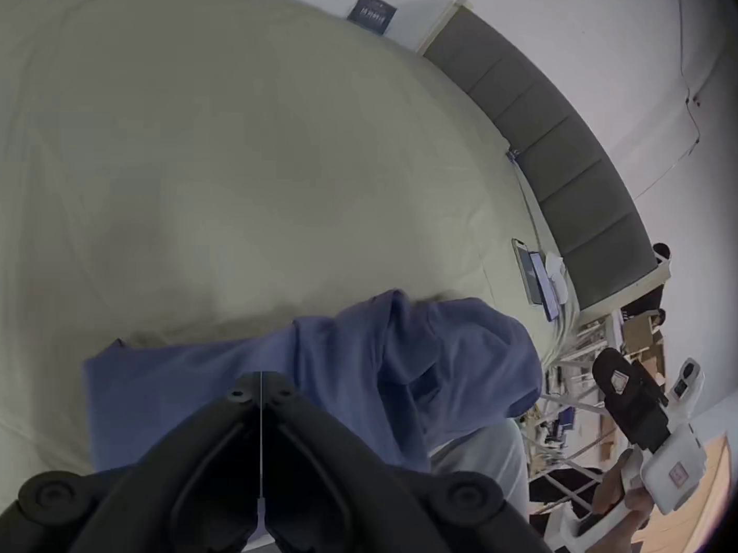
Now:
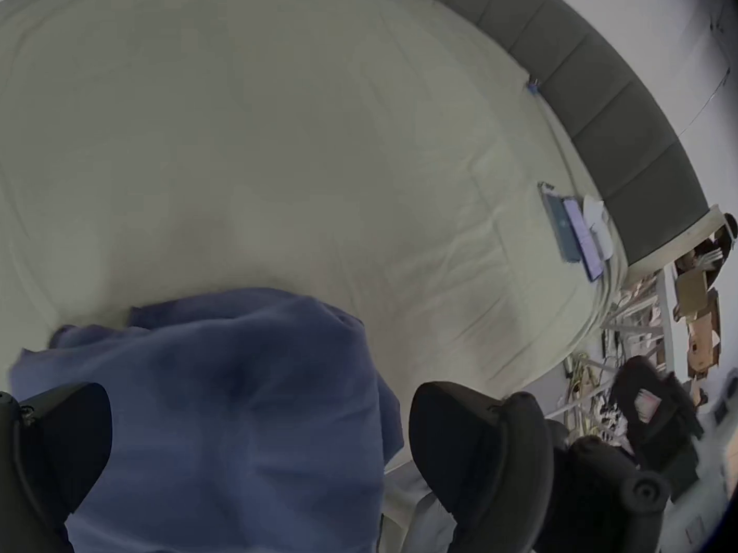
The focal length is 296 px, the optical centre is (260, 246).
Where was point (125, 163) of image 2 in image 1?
[212, 182]
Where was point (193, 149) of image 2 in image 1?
[275, 181]
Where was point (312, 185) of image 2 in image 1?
[369, 230]
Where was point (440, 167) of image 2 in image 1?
[448, 222]
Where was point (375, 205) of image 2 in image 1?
[411, 251]
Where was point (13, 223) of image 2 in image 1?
[77, 227]
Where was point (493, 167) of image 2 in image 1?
[481, 223]
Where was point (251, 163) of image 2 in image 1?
[324, 203]
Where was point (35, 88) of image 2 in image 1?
[86, 73]
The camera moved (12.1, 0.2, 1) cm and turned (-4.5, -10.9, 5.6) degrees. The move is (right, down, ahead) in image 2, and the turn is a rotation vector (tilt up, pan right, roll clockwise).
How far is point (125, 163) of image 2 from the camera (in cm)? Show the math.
Match in image 1: (212, 182)
Lens distortion: too large to triangulate
Depth by eye ≈ 24.3 cm
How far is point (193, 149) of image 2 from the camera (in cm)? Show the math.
Match in image 1: (275, 181)
Lens distortion: small
Corrected for the turn = (275, 181) rotated by (4.5, 10.9, -5.6) degrees = (326, 150)
Shift in x = 326 - 193 = 133 px
Pixels from centre = 326 - 260 = 66 px
Depth = (focal length × move right - pixels from centre × move ahead) / shift = (296 × 12.1 - 66 × 1) / 133 = (3581.6 - 66) / 133 = 3515.6 / 133 = 26.4 cm
